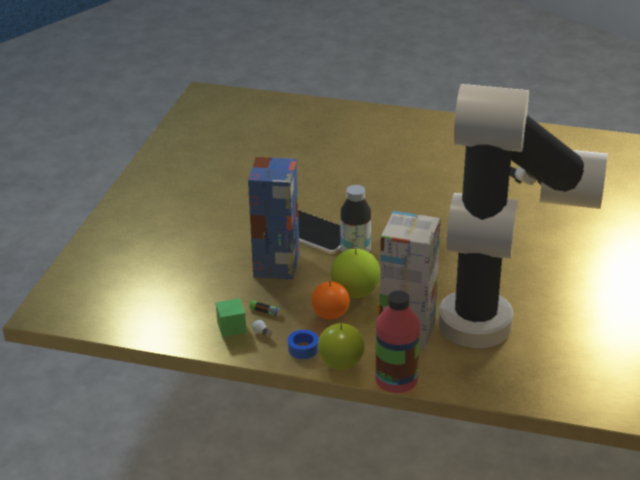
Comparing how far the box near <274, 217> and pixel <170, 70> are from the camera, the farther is pixel <170, 70>.
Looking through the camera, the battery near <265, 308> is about 1.98 metres away.
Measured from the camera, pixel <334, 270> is 1.99 metres away.
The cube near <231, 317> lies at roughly 1.92 metres from the camera.
